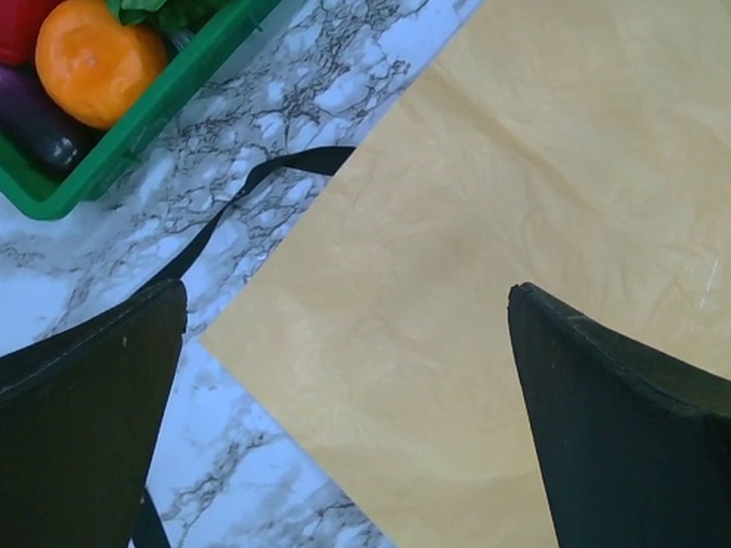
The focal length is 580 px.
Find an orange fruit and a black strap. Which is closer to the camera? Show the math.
Orange fruit: at (96, 64), depth ≈ 35.6 cm
Black strap: at (152, 547), depth ≈ 40.4 cm
Compare the depths: 35.6 < 40.4
Answer: orange fruit
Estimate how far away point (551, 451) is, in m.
0.116
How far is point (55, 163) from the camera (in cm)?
37.7
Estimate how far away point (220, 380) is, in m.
0.403
